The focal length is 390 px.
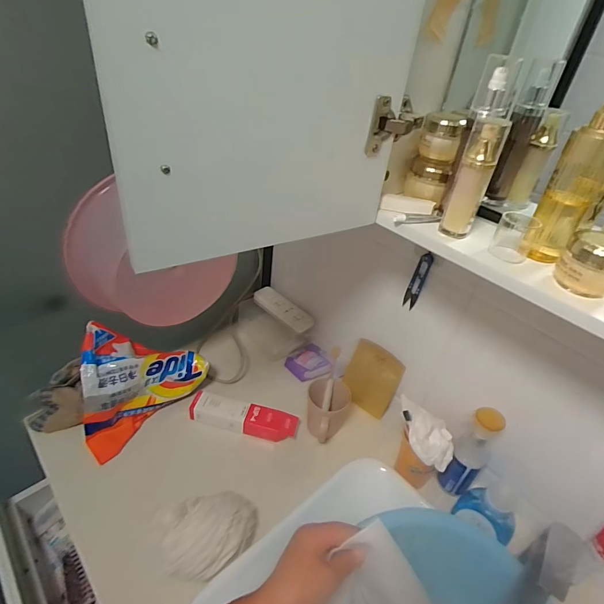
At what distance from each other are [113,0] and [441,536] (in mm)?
691

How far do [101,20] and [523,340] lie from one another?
0.638 m

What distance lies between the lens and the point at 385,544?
406mm

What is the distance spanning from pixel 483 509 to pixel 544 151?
0.536 metres

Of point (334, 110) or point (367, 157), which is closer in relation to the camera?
point (334, 110)

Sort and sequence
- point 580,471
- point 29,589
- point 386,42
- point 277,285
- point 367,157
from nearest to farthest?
point 386,42
point 367,157
point 580,471
point 29,589
point 277,285

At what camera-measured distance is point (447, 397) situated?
2.394 ft

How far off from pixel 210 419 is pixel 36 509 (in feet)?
1.272

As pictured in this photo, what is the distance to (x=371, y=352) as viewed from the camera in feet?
2.734

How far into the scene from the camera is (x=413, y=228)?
0.507 metres

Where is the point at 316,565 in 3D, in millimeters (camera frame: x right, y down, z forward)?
(14, 261, 391)

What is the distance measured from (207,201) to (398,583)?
1.459 ft

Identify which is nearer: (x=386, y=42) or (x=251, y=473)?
(x=386, y=42)

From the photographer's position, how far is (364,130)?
0.443m

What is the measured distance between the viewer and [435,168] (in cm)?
52.4

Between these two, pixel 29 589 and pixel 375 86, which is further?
pixel 29 589

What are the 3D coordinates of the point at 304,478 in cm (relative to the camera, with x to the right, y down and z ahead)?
(0.4, 33.8, 75.5)

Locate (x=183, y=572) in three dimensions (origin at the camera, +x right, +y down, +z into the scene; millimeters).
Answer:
(-164, 376, 547)

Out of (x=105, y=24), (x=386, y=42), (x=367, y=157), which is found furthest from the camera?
(x=367, y=157)

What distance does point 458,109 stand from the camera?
560 millimetres

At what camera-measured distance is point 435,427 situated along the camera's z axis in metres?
0.666

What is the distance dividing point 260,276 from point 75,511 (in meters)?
0.632

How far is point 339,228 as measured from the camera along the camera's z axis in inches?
19.68
